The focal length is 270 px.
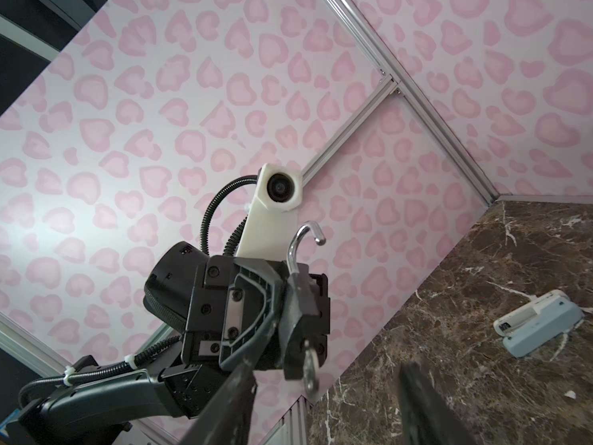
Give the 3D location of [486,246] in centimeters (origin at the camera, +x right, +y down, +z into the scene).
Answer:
(42.7, 4.9, 55.7)

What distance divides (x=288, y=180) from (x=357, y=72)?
571 mm

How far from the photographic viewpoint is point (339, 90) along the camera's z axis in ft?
2.181

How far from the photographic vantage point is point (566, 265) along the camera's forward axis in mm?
387

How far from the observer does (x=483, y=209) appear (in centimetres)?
70.4

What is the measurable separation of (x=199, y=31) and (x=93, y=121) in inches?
12.02

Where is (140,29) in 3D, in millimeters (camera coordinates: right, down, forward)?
(-343, -403, 642)

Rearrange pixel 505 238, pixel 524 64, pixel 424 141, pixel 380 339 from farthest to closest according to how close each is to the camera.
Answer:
pixel 424 141, pixel 380 339, pixel 505 238, pixel 524 64

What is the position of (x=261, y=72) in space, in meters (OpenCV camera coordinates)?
(-0.079, -0.336, 0.658)

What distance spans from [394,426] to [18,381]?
907 mm

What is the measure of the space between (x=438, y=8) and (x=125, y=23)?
659mm

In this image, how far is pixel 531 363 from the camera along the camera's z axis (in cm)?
33.8

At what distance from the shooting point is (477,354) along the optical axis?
411mm

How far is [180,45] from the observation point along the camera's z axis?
2.125 ft

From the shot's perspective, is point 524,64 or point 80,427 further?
point 524,64

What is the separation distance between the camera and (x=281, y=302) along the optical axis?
12.5 cm

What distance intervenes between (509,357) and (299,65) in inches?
27.26

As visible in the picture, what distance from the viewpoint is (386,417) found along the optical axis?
0.473m

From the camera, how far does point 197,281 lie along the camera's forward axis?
20.1cm

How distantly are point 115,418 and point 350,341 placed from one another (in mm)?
548

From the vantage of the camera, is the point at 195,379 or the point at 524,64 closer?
the point at 195,379

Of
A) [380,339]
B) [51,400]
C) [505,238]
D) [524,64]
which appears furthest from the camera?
[380,339]

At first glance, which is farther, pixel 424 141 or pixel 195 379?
pixel 424 141
